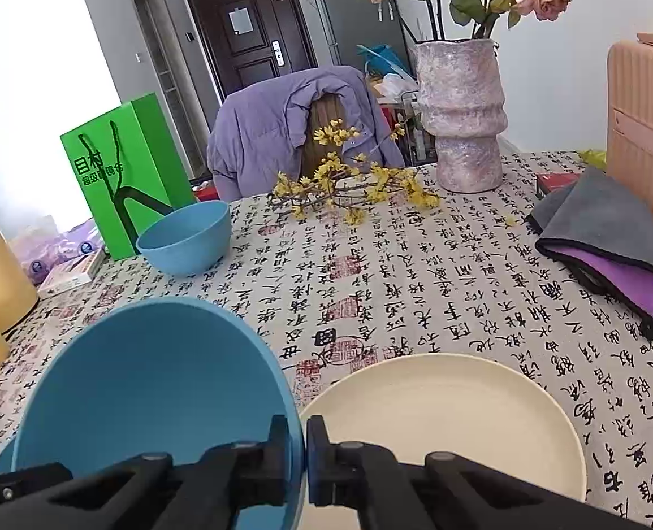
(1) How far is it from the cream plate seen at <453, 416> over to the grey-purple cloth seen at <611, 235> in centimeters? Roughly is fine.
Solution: about 26cm
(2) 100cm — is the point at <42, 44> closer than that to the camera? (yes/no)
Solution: no
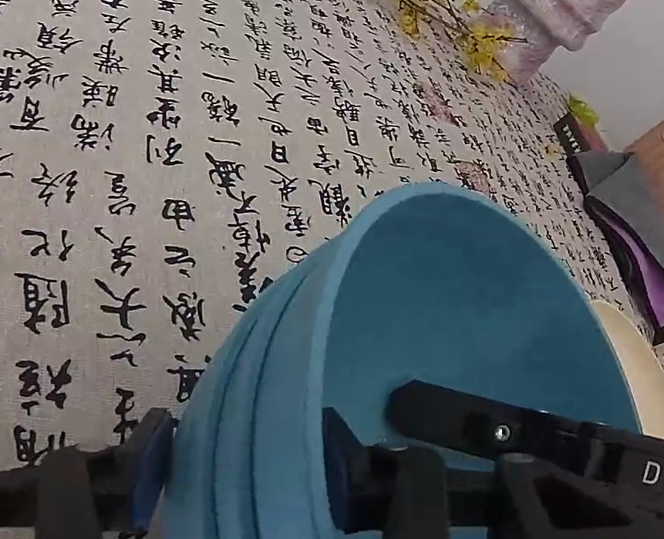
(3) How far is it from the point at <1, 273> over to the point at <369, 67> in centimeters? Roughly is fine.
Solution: about 34cm
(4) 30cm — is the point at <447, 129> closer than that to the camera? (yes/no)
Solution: no
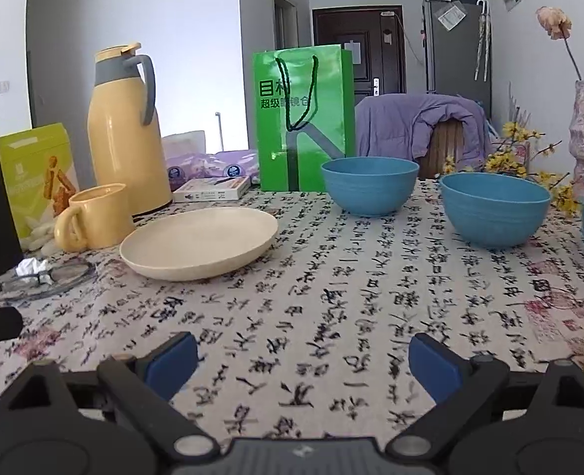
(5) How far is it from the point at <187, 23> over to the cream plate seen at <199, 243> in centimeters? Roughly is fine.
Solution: about 285cm
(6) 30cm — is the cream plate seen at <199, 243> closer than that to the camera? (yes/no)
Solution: no
